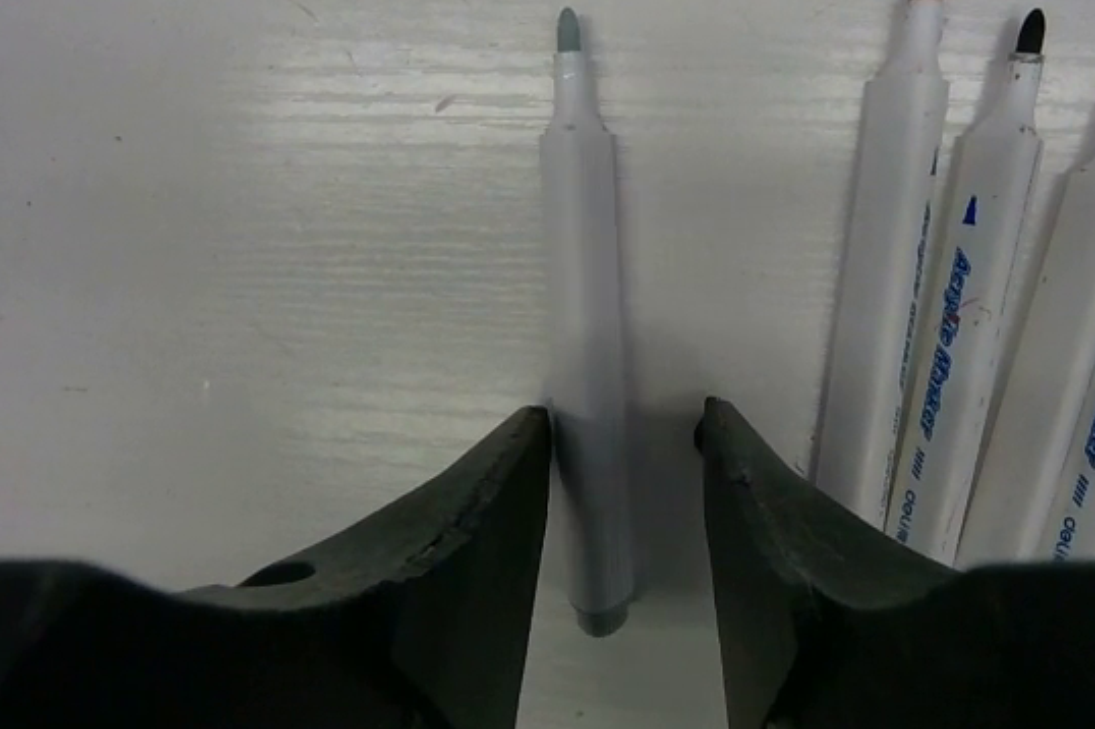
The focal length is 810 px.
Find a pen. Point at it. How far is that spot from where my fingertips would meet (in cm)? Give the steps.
Where the fingertips would meet: pixel (625, 425), depth ≈ 14.9 cm
Pen: pixel (579, 163), depth ≈ 13.9 cm
Ahead = object depth − fingertip depth = 13.9 − 14.9 = -1.0 cm
Right of the fingertips ≈ -0.8 cm
Down from the fingertips ≈ -4.6 cm
Distance = √(ahead² + right² + down²) = √((-1.0)² + (-0.8)² + (-4.6)²) = 4.8 cm
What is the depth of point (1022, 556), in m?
0.14
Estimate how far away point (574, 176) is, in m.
0.14
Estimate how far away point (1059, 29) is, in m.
0.13
